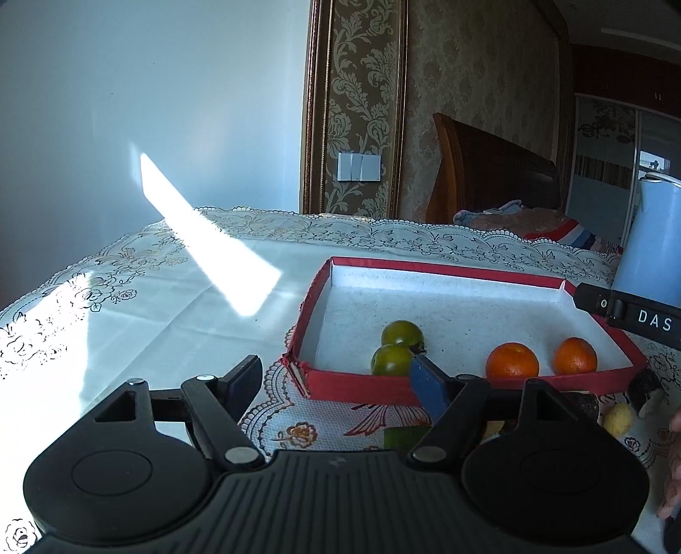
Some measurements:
(1) What's nearer the camera in this picture, the surface at [76, 275] or the surface at [409, 438]?
A. the surface at [76, 275]
B. the surface at [409, 438]
Solution: B
(2) distance camera the surface at [577, 198]
A. 278 cm
B. 391 cm
Solution: A
(3) Of the surface at [87, 334] and the surface at [179, 237], which is a longer way from the camera?
A. the surface at [179, 237]
B. the surface at [87, 334]
Solution: A
(4) What distance separates the surface at [221, 37] from the camera?
A. 64 cm
B. 121 cm
C. 34 cm
Solution: A
(5) So how far away from us is the surface at [323, 115] in this picture?
A. 84 cm
B. 39 cm
Solution: A
(6) Estimate, in the real 3D scene, the distance from the surface at [221, 37] to the surface at [577, 198].
A. 364 cm
B. 251 cm
Solution: A
(7) dist the surface at [179, 237] to the surface at [409, 438]?
A. 50 cm
B. 74 cm
Solution: A
